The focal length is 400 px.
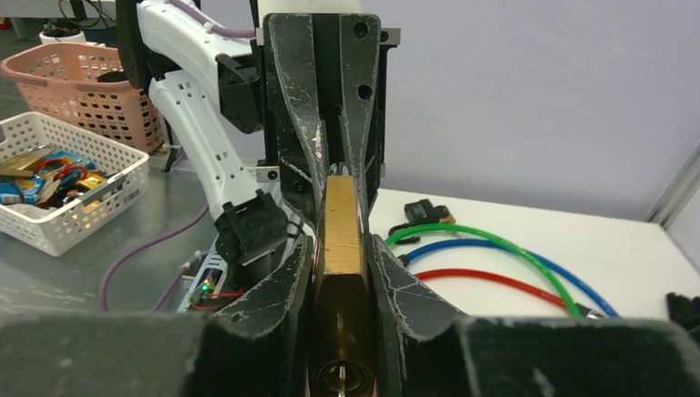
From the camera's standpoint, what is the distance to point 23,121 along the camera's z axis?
0.740m

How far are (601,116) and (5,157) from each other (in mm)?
1093

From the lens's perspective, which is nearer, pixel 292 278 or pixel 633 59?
pixel 292 278

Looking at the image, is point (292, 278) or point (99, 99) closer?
point (292, 278)

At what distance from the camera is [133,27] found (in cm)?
44.7

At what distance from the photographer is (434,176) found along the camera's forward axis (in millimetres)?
823

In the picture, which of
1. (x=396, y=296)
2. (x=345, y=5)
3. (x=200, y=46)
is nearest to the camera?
(x=396, y=296)

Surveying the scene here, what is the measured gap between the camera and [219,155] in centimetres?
49.8

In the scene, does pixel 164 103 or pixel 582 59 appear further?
pixel 582 59

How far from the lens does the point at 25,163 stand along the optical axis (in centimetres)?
70.3

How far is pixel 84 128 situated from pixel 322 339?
88.2 centimetres

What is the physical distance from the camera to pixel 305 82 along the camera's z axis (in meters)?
0.194

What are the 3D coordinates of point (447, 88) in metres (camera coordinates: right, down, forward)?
(0.175, -0.197, 0.711)

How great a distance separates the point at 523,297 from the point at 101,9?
0.803 m

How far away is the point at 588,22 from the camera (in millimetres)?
622

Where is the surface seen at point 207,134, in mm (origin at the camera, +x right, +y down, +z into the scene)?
(-180, -80, 495)

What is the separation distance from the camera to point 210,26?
39.8 cm

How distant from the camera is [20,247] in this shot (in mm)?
601

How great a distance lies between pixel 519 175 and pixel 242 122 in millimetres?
636

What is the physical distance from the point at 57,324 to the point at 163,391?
1.1 centimetres

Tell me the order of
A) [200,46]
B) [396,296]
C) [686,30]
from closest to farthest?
[396,296] < [200,46] < [686,30]

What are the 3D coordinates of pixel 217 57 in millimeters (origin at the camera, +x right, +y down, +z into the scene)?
(-119, -126, 350)

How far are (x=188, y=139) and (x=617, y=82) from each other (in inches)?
27.41
